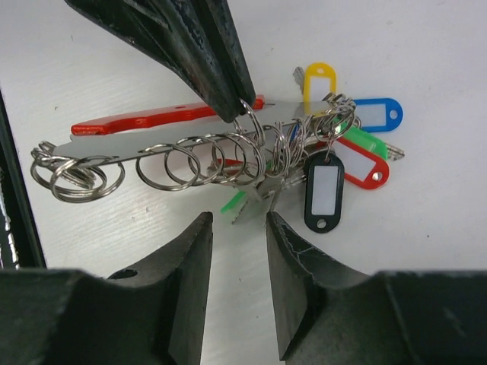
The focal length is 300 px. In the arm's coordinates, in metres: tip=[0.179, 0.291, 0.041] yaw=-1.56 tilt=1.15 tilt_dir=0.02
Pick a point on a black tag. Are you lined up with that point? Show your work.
Black tag: at (325, 179)
Going straight down, the gripper lands at: (240, 225)
Error right in the picture ≈ 0.050 m
Error up in the picture ≈ 0.025 m
Picture right, in the arm's axes = (cos(yaw), sin(yaw)) = (cos(-1.56), sin(-1.56)) = (0.011, -1.000)
Picture up, in the arm's axes = (-sin(yaw), cos(yaw)) = (1.000, 0.011)
Move = error right * picture right + error up * picture up = 0.050 * (0.011, -1.000) + 0.025 * (1.000, 0.011) = (0.026, -0.050) m
New position = tip + move = (0.179, 0.291) + (0.026, -0.050) = (0.205, 0.241) m
Length of the move = sqrt(0.026^2 + (-0.050)^2) = 0.056 m
Lined up (within 0.02 m)? 0.056 >= 0.02, so no
